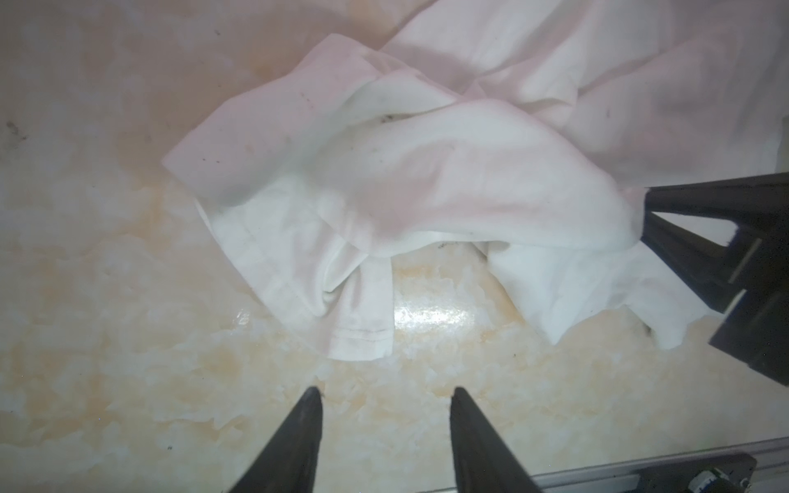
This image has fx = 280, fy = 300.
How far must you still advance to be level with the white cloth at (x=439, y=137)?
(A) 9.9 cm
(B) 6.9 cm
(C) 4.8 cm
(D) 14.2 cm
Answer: A
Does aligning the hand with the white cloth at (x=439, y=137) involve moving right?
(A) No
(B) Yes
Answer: B
